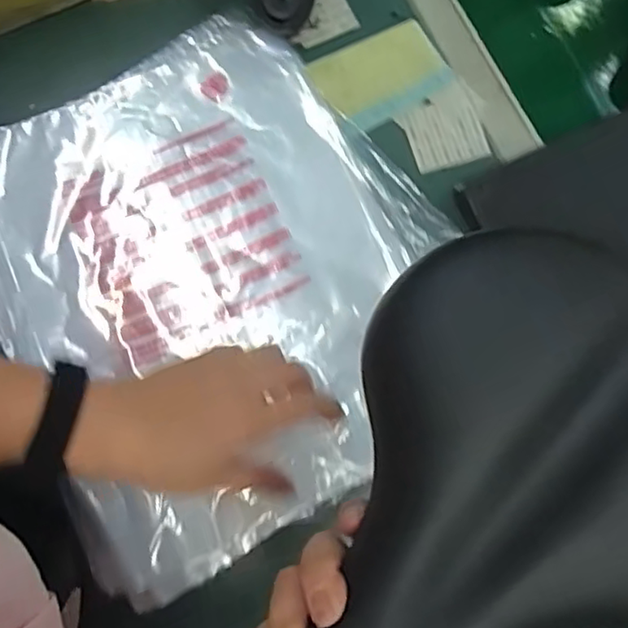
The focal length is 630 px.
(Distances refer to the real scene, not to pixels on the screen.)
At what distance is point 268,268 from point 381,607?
30.5cm

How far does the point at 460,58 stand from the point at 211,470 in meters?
0.417

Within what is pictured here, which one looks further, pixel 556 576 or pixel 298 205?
pixel 298 205

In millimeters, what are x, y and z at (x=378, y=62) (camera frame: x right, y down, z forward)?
(59, -232, 559)

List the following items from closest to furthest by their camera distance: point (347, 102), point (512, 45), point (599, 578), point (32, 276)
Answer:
point (599, 578)
point (32, 276)
point (347, 102)
point (512, 45)

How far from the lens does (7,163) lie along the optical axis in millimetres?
519

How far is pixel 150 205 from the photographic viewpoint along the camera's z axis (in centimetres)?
52.6

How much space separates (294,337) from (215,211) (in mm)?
127

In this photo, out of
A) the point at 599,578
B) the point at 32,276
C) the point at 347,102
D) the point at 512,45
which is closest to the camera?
the point at 599,578

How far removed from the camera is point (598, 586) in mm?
265

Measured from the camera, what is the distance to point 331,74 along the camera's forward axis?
55.6 centimetres

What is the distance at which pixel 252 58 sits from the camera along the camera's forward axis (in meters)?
0.549

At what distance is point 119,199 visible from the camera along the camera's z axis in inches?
20.66

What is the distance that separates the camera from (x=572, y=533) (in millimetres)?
264

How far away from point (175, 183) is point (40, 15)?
0.679 feet

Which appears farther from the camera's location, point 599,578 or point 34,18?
point 34,18

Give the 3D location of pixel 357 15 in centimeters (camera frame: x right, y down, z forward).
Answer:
(4.0, -27.7, 55.7)

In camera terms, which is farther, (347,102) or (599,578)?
(347,102)

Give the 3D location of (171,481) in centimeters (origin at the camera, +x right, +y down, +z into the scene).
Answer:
(-8.6, 9.9, 38.1)

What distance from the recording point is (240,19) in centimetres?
55.5

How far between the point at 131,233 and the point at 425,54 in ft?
1.017

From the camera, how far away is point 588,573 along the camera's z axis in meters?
0.264

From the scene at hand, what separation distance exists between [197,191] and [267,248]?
8.0cm
